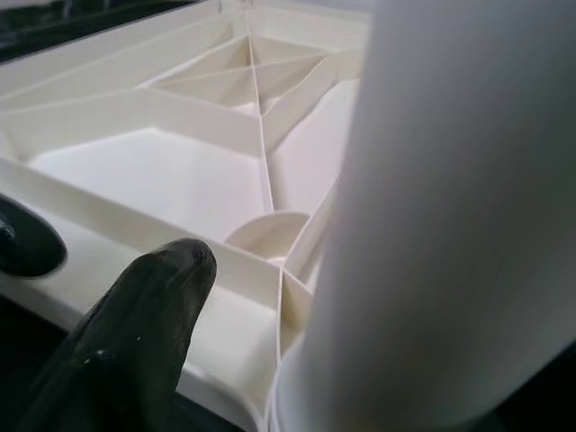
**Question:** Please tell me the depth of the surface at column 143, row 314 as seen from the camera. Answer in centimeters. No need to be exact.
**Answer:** 6 cm

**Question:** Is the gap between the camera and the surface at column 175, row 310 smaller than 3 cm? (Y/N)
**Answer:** N

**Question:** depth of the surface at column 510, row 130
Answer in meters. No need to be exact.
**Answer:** 0.05 m

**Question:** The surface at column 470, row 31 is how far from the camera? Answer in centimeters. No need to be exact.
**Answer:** 5 cm

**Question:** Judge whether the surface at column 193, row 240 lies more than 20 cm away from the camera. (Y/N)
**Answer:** N

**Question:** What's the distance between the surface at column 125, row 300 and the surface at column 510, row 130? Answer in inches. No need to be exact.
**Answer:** 3 in

